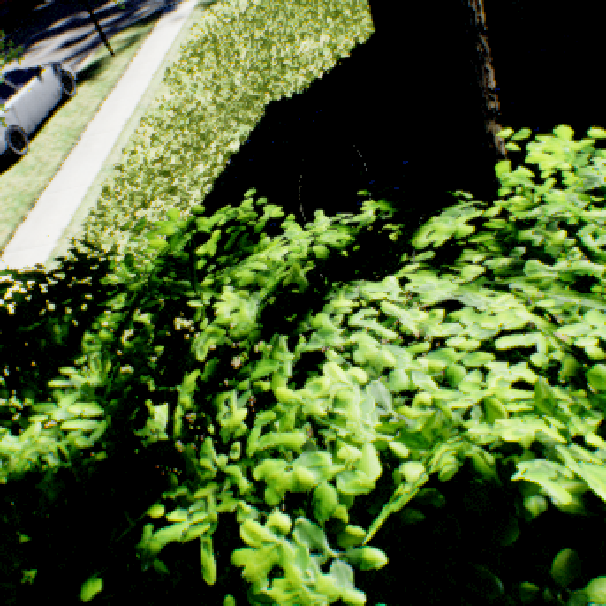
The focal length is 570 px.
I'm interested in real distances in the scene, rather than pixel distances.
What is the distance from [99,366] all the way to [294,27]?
1272 centimetres

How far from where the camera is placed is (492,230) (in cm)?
337

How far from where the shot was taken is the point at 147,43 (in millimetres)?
16464

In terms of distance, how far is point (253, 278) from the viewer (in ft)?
10.1

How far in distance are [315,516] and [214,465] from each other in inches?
21.1

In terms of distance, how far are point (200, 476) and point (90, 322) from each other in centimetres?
132

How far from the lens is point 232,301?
2982mm

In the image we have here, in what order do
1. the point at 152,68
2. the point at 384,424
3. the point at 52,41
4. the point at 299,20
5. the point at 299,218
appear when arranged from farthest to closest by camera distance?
1. the point at 52,41
2. the point at 152,68
3. the point at 299,20
4. the point at 299,218
5. the point at 384,424

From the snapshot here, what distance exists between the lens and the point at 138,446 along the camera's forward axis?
2.19 m

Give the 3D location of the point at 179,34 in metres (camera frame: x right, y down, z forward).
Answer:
(-3.80, -8.18, 16.13)

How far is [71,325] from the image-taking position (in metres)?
3.24

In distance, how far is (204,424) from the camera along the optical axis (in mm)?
2080

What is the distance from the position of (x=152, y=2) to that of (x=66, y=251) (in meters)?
15.6

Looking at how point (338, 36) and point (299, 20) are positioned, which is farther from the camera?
point (299, 20)

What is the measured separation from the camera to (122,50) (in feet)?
54.7

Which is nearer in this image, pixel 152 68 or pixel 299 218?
pixel 299 218

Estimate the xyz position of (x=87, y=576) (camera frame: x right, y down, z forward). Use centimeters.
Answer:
(-71, 88, 200)

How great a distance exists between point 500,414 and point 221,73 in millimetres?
12745

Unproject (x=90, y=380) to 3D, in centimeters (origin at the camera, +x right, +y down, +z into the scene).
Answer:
(-103, 36, 280)

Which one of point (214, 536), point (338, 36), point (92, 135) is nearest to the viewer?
point (214, 536)

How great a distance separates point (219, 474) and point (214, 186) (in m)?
7.77

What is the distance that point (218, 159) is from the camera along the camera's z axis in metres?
9.94

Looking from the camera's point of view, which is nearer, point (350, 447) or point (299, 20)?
point (350, 447)
